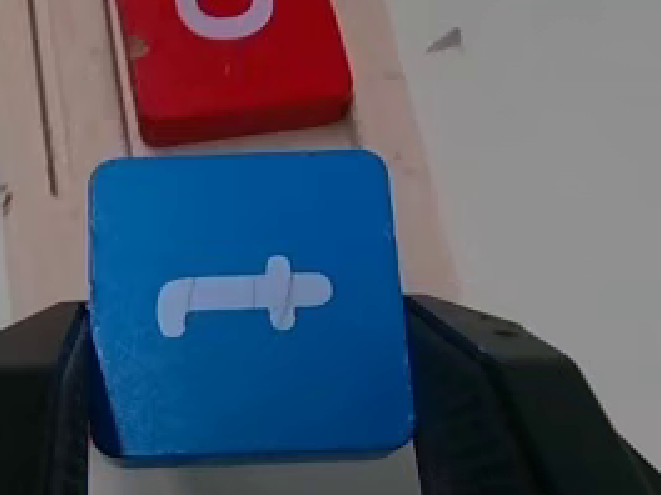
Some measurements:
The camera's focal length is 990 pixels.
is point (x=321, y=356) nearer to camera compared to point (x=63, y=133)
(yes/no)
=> Yes
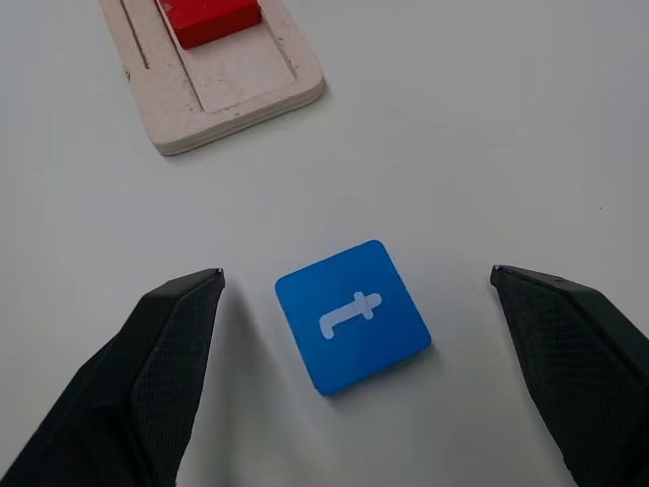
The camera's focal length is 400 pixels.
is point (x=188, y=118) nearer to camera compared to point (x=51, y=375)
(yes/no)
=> No
